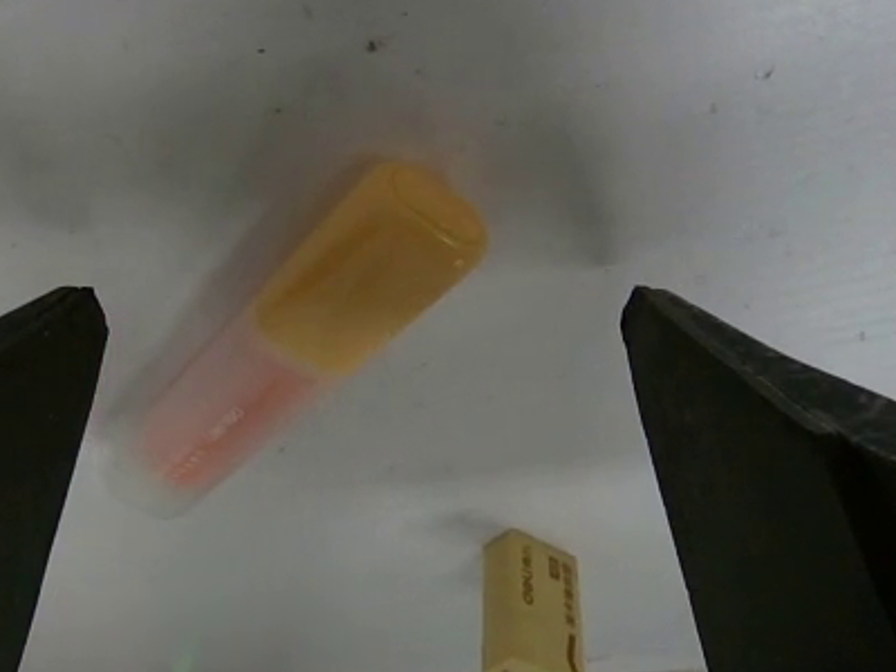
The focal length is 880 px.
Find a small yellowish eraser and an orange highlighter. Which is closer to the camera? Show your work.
Small yellowish eraser: pixel (534, 612), depth ≈ 20.0 cm
Orange highlighter: pixel (321, 308), depth ≈ 14.9 cm
Depths: 14.9 < 20.0
Closer: orange highlighter
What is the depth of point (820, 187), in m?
0.14
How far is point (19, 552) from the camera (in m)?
0.12
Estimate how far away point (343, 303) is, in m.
0.15
